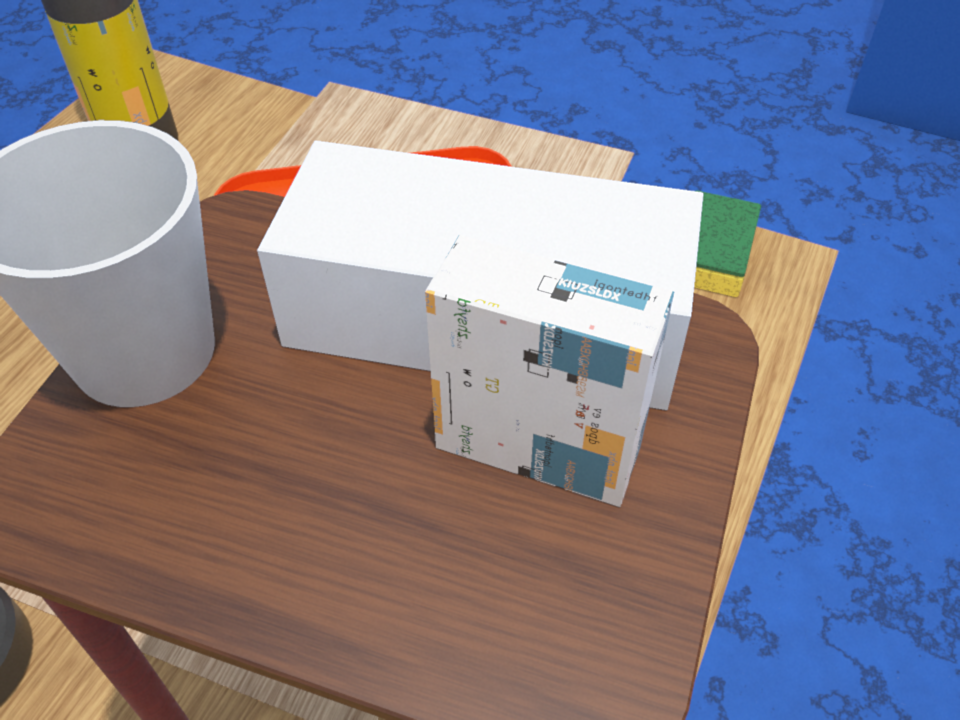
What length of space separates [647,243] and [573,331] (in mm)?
80

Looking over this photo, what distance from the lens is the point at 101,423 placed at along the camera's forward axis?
0.354 m

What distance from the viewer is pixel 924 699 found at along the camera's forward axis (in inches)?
54.35

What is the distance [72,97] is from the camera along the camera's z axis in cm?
233.6

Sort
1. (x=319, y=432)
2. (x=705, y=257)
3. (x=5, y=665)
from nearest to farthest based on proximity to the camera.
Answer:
(x=319, y=432)
(x=5, y=665)
(x=705, y=257)

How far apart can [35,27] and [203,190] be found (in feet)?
6.686

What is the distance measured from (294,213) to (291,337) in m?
0.051

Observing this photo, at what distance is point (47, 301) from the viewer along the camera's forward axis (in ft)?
0.982

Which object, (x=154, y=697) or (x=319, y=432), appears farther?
(x=154, y=697)

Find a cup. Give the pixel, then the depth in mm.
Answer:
(95, 214), 358 mm

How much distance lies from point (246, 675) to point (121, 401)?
294 millimetres

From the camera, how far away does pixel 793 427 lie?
5.547 ft

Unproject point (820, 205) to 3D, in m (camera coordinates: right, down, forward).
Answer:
(0.744, -0.338, 2.068)

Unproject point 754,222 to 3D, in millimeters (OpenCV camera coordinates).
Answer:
(234, -117, 807)

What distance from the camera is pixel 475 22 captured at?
2.544 meters

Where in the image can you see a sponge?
[724, 243]

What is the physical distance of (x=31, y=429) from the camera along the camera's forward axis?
13.87 inches

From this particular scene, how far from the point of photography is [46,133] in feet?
1.095

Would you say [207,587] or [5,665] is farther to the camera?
[5,665]
